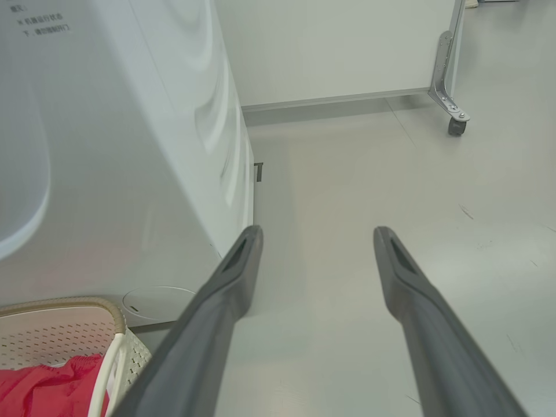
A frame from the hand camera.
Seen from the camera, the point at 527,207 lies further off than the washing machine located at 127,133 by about 275 millimeters.
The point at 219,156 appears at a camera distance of 359 millimeters.
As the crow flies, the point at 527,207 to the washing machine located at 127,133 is 622 millimeters.
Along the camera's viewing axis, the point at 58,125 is 195 millimeters out.
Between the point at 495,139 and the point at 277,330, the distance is 662 millimeters.
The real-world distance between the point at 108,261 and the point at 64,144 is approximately 133 millimeters.
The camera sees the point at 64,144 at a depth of 204 millimeters.
